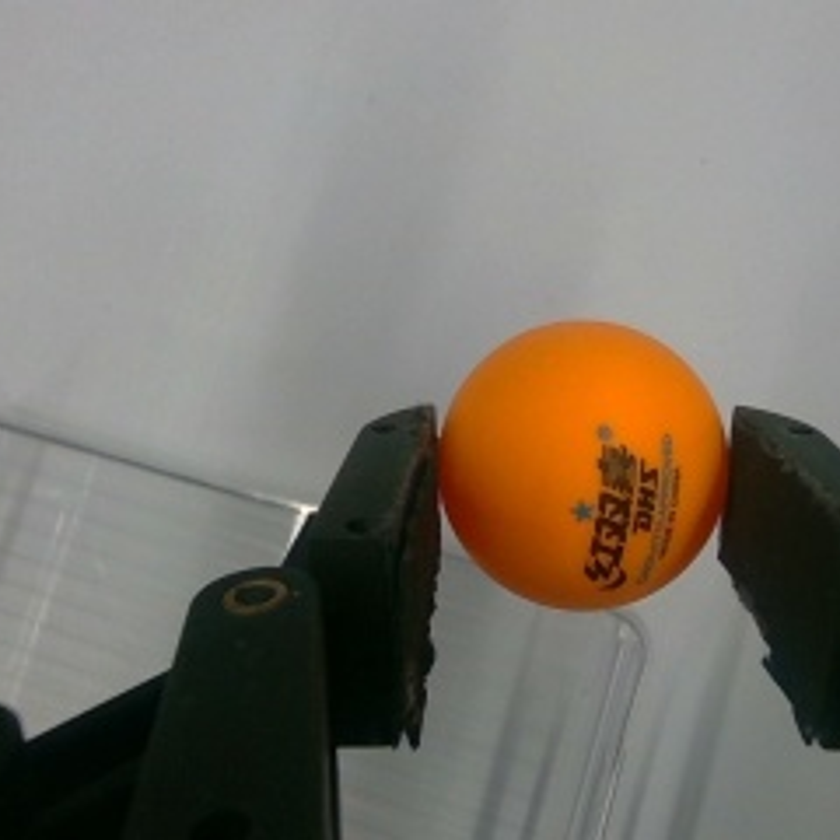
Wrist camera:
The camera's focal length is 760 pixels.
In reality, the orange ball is 1.3 in wide.
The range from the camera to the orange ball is 3.1 in.
